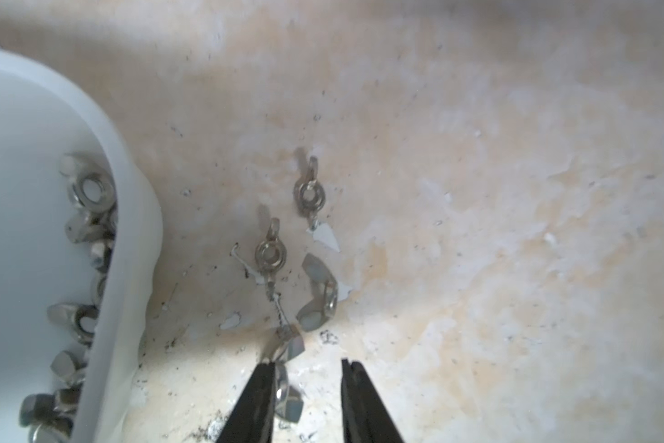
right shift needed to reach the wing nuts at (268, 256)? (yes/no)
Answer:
No.
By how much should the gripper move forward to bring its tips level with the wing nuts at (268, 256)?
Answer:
Around 6.8 cm forward.
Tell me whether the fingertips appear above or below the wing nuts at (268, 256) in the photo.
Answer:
In the photo, the fingertips are below the wing nuts at (268, 256).
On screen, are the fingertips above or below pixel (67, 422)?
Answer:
The fingertips appear above pixel (67, 422) in the image.
